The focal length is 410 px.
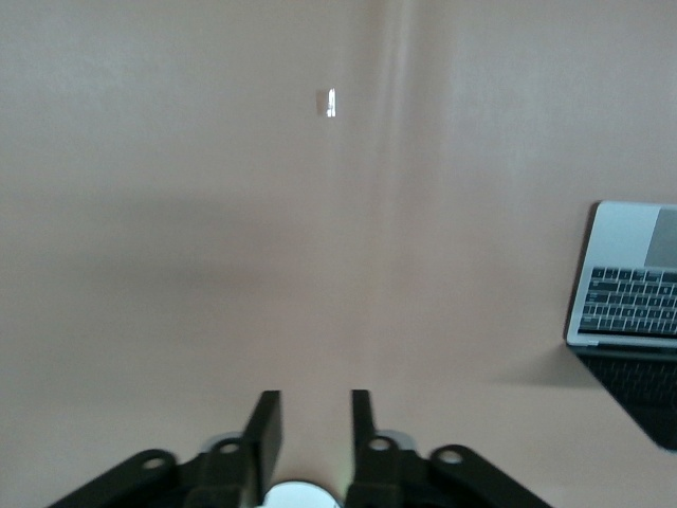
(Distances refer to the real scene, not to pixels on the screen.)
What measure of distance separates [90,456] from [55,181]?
0.459 meters

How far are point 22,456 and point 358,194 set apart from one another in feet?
2.339

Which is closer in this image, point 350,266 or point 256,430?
point 256,430

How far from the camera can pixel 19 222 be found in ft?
1.884

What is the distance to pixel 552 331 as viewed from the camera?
1.969 ft

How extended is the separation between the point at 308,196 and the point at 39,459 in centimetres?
64.5

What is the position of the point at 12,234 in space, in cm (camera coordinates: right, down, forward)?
(-47.0, -3.5, 57.9)

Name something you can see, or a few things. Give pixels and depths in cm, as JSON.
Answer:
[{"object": "laptop", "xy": [635, 307], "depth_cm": 58.1}]

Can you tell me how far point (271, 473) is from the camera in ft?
0.517

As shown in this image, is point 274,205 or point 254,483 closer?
point 254,483

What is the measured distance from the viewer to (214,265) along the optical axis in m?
0.585

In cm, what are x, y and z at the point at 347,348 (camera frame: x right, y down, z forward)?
(0.9, 13.5, 61.6)

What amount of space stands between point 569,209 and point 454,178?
16.3cm

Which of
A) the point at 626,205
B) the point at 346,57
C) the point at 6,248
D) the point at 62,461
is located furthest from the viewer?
the point at 62,461

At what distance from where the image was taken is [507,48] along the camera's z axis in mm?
496

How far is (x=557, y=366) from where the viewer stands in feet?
2.022

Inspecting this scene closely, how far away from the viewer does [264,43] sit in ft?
1.648

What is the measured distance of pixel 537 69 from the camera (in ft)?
1.647
